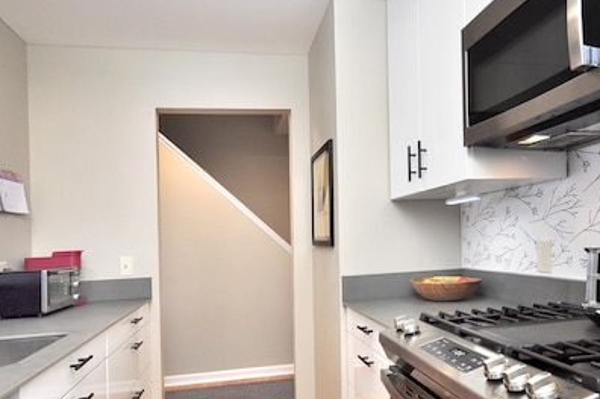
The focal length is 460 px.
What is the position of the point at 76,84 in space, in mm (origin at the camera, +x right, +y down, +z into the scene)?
(-1274, -655, 2830)

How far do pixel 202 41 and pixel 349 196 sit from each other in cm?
134

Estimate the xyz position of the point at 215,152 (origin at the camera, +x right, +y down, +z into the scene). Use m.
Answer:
(-0.81, -0.45, 4.67)

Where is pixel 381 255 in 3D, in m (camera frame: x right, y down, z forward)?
(0.40, 0.27, 2.20)

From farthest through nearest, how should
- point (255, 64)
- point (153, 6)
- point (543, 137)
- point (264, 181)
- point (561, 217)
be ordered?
point (264, 181), point (255, 64), point (153, 6), point (561, 217), point (543, 137)

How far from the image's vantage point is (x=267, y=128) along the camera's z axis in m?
4.66

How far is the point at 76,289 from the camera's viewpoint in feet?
8.36

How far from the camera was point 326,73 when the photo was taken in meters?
2.45

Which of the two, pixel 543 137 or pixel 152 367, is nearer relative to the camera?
pixel 543 137

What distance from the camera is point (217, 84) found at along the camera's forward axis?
293 cm

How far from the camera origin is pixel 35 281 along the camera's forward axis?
217cm

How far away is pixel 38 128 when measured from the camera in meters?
2.78

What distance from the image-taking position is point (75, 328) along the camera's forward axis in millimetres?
1855

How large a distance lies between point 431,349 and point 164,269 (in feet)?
9.56

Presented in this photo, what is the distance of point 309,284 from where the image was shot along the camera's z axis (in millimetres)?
2859

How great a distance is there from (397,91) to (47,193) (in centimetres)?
204

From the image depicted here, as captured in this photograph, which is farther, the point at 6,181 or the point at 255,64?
the point at 255,64

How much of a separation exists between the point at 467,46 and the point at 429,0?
40 centimetres

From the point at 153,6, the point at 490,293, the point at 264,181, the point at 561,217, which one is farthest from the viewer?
the point at 264,181

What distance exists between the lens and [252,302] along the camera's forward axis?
12.5ft

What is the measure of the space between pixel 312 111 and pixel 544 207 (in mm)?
1540

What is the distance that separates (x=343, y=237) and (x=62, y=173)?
1705 mm

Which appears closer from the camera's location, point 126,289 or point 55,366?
point 55,366
